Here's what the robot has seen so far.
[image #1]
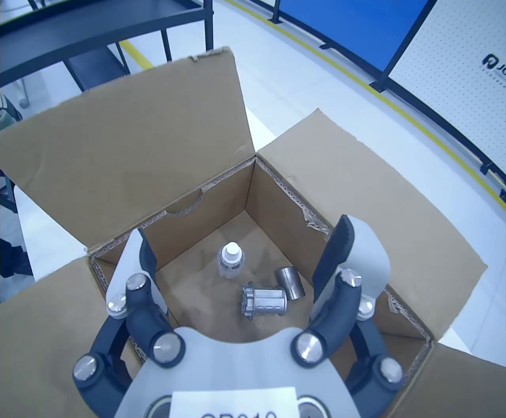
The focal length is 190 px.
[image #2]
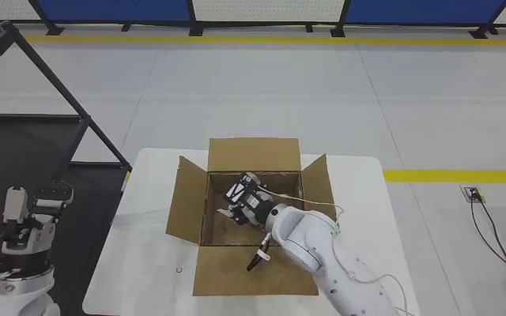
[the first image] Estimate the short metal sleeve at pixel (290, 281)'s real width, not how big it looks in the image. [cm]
3.6 cm

